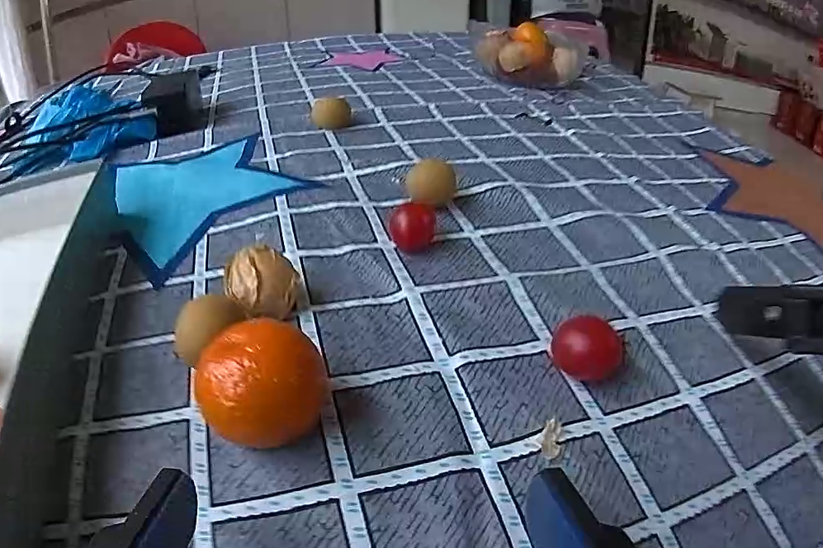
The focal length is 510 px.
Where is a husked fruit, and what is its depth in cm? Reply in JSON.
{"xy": [260, 279], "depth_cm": 18.0}
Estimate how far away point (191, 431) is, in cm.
15.7
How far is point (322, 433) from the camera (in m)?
0.15
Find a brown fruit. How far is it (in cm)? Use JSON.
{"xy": [202, 328], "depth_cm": 16.1}
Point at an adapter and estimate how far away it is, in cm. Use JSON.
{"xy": [177, 101], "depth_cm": 33.8}
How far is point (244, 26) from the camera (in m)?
1.34
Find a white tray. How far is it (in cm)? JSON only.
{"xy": [41, 308], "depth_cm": 15.6}
